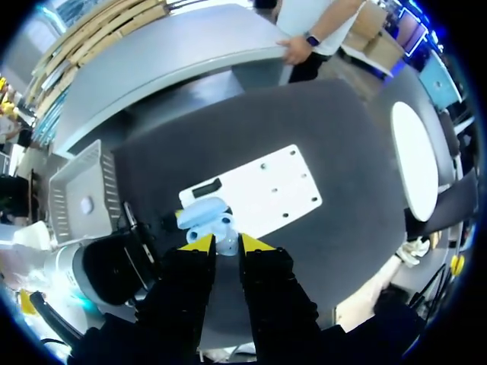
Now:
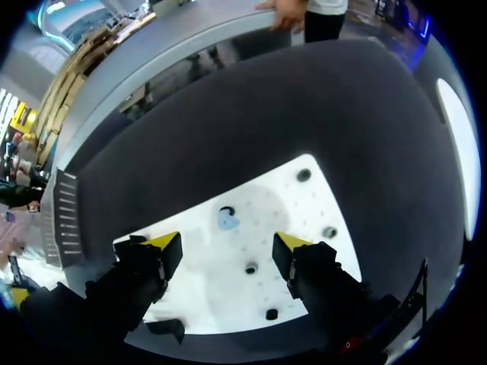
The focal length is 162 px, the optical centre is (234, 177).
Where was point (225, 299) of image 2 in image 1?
[266, 211]
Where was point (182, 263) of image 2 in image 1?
[243, 194]
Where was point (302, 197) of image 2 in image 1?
[296, 161]
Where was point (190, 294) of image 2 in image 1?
[247, 212]
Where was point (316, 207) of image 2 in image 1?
[301, 166]
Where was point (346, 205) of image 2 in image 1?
[313, 167]
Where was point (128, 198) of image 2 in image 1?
[197, 162]
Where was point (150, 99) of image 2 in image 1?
hidden
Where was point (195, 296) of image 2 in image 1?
[250, 212]
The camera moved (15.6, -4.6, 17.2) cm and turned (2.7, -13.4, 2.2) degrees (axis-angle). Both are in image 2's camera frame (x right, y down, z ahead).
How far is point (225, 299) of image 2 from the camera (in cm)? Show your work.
In image 1: (266, 211)
Lens distortion: too large to triangulate
Depth by eye ≈ 13.3 cm
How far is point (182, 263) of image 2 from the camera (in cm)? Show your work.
In image 1: (243, 194)
Lens distortion: too large to triangulate
Depth by eye ≈ 15.3 cm
